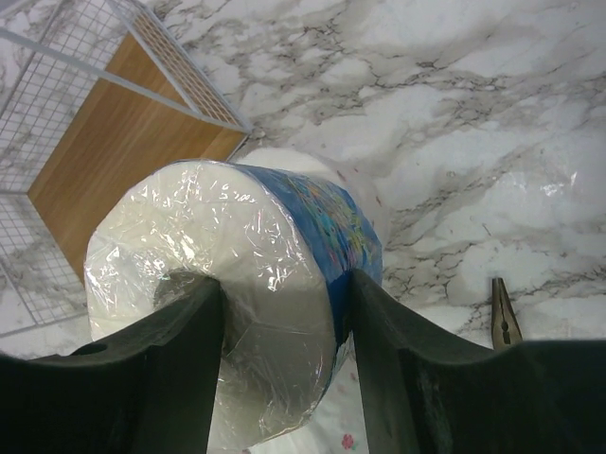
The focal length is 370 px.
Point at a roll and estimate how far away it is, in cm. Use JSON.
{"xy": [278, 235], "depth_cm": 12.1}
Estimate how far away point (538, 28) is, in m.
0.273
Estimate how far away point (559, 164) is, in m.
0.274
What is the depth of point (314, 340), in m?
0.119
